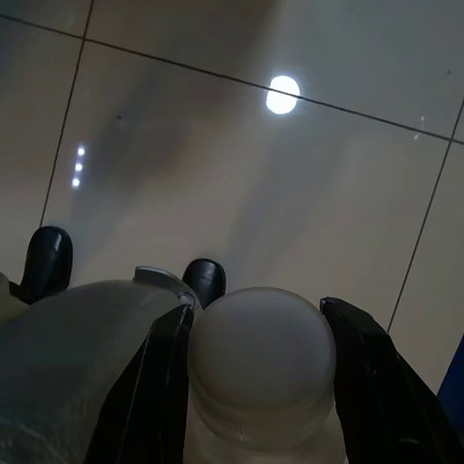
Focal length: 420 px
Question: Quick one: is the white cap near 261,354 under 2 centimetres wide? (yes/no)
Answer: No.

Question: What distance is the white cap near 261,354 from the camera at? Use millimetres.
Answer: Approx. 92 millimetres.

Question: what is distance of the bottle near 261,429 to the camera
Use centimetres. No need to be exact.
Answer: Approx. 9 centimetres.

